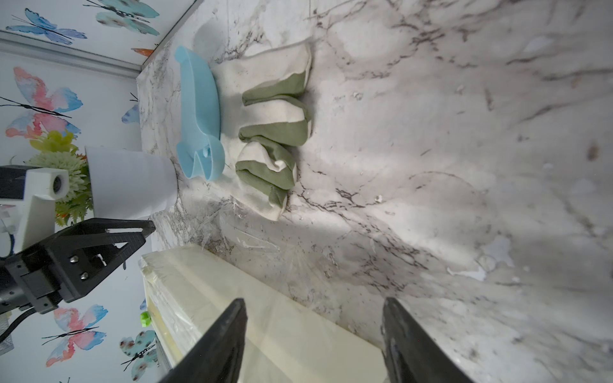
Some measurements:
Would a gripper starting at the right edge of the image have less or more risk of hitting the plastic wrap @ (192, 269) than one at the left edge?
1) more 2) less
2
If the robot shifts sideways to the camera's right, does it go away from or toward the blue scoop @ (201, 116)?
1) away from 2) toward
1
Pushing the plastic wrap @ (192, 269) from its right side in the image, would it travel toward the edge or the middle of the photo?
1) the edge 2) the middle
1
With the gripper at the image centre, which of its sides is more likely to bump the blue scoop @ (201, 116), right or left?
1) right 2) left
2
